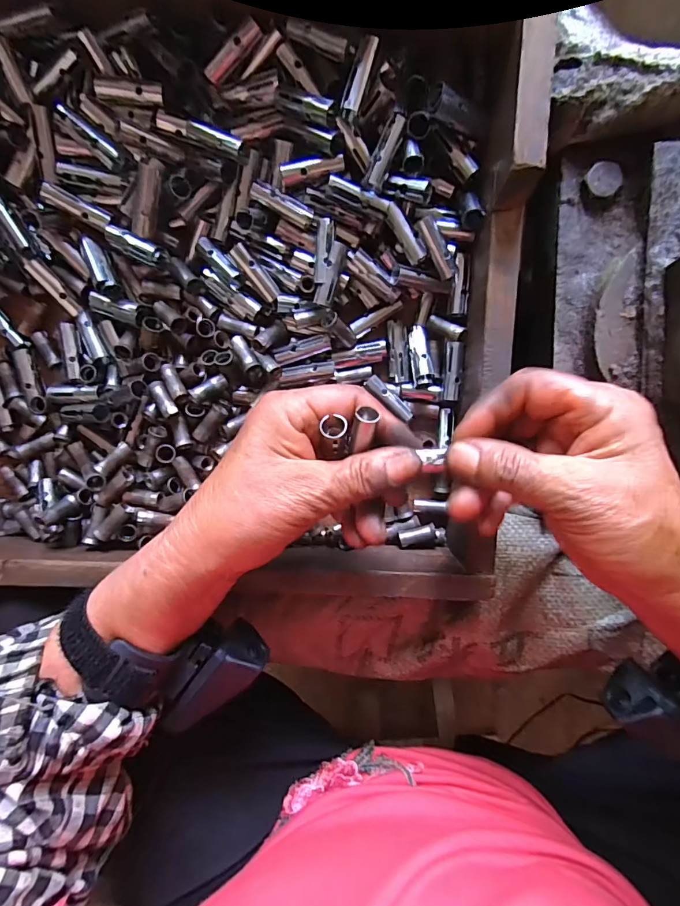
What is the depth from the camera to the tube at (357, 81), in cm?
23.8
